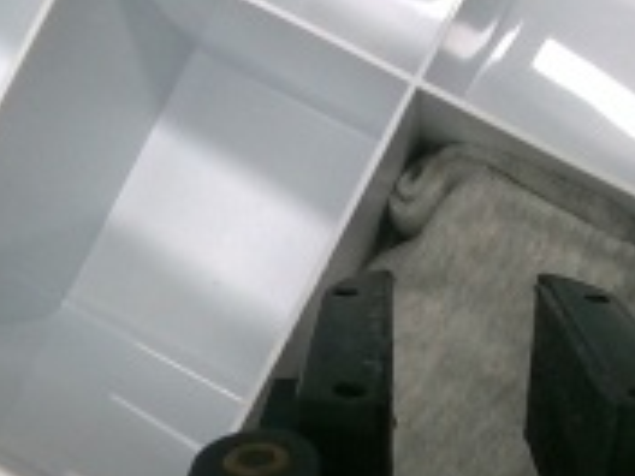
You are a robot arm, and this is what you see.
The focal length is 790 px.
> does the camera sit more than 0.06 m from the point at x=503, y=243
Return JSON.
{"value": true}
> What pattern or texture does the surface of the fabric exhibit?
The fabric has a soft, mottled, heathered texture.
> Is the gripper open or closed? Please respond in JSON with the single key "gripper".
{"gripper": "open"}
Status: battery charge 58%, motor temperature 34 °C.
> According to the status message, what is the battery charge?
58%
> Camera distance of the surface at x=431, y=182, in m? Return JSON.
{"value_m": 0.145}
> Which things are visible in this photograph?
The photograph shows a white compartmented container, a piece of grey fabric and the two dark fingers of a gripper.
